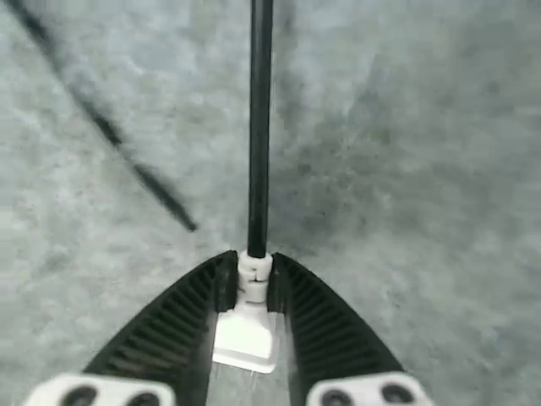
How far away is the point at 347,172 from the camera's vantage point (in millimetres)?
125

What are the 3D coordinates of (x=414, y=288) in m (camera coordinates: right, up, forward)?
(0.051, -0.032, 0.144)

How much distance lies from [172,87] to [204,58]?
0.51 inches

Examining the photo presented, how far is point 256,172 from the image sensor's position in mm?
109

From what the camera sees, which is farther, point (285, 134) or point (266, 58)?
point (285, 134)

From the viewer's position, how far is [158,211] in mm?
131

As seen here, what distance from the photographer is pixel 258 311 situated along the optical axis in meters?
0.127

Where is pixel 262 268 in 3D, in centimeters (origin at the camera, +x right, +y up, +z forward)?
(-0.5, -2.1, 12.1)

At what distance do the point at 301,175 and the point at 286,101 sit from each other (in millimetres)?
25

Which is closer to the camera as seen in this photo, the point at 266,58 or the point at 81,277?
the point at 266,58

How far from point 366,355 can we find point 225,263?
5.2 centimetres

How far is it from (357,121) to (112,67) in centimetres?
7.5

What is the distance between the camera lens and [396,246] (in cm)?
13.7

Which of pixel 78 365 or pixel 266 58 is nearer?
pixel 266 58

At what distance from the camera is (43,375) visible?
0.162 meters

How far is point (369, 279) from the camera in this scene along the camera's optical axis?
5.62 inches

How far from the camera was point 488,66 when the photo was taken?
0.111 meters
